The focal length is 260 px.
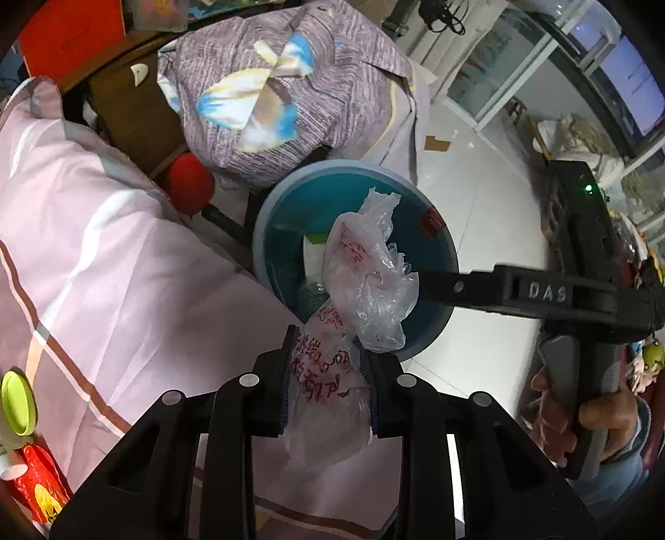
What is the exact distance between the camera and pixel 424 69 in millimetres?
414

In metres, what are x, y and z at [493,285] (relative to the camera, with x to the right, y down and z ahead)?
(0.077, 0.007, 0.098)

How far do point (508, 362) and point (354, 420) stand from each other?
3.403ft

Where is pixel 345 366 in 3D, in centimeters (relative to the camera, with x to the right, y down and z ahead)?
(0.8, 3.8, 9.4)

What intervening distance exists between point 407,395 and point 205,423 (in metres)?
0.065

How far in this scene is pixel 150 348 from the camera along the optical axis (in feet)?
0.391

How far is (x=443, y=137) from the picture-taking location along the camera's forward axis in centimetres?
106.5

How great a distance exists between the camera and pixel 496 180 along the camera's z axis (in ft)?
3.570

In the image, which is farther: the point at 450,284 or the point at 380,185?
the point at 380,185

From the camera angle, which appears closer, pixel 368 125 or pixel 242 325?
pixel 242 325

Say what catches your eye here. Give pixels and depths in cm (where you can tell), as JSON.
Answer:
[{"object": "red packet", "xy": [38, 486]}, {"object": "red ball", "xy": [189, 183], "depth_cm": 55.9}, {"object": "pink striped bedsheet", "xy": [104, 249]}, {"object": "lime-green lid", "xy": [17, 403]}]

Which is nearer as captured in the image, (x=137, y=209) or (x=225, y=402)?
(x=225, y=402)

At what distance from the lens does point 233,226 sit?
669 mm

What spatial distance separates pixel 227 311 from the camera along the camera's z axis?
0.468ft

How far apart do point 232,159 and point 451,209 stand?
2.959ft

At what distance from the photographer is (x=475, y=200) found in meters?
0.968

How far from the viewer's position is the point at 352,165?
28.4 cm

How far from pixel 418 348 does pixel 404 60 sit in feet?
1.392
